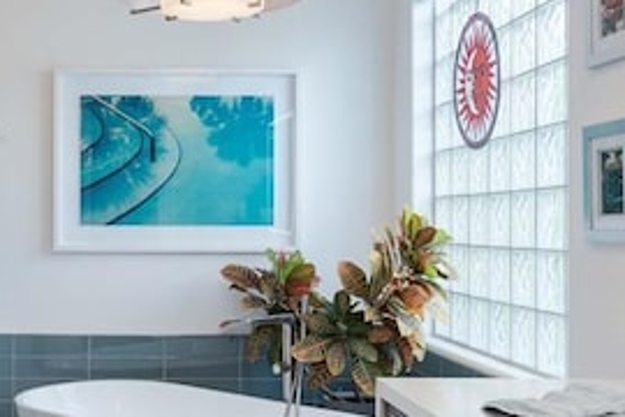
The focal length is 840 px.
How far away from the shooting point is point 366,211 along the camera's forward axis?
419cm

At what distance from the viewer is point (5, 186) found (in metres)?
3.86

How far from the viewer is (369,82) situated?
166 inches

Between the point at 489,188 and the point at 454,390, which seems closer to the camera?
the point at 454,390

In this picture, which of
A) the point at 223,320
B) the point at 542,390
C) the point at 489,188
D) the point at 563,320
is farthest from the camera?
the point at 223,320

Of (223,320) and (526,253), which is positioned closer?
(526,253)

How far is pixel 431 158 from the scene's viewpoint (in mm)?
3925

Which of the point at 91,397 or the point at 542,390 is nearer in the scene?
the point at 542,390

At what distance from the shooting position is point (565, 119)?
2767mm

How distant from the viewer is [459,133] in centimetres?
363

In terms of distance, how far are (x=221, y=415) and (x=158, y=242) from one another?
0.88m

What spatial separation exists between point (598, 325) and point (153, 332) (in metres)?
2.16

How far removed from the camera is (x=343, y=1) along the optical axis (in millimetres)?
4190

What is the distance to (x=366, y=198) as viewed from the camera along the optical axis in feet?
13.7

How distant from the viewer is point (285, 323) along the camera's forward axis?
344 cm

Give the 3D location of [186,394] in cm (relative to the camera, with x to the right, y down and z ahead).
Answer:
(-58, 86, 376)

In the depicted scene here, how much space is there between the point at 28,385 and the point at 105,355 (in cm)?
39

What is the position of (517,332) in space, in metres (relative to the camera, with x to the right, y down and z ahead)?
(0.72, 0.45, 3.14)

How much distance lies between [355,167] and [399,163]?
211 millimetres

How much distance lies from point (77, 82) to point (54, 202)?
0.59 meters

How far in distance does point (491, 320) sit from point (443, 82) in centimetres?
110

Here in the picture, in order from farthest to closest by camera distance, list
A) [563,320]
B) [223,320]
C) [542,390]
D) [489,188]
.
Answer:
[223,320] → [489,188] → [563,320] → [542,390]

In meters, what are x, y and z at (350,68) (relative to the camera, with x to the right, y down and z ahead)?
(0.17, -0.67, 4.19)
